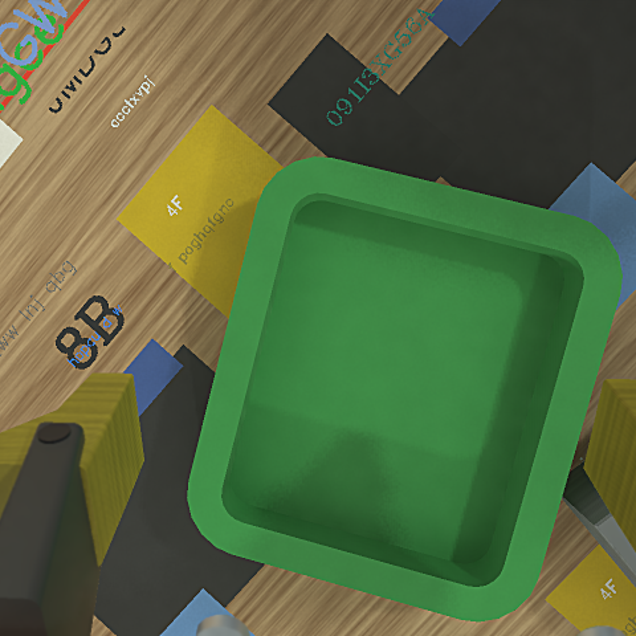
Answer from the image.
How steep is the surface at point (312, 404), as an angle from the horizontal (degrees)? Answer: 0
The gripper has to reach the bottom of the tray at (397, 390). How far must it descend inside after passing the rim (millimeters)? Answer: 13
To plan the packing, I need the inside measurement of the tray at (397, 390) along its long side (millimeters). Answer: 82
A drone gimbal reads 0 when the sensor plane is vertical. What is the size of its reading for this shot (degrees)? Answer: 87
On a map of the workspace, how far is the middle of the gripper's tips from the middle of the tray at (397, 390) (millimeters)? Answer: 10
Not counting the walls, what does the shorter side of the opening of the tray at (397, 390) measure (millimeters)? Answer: 70
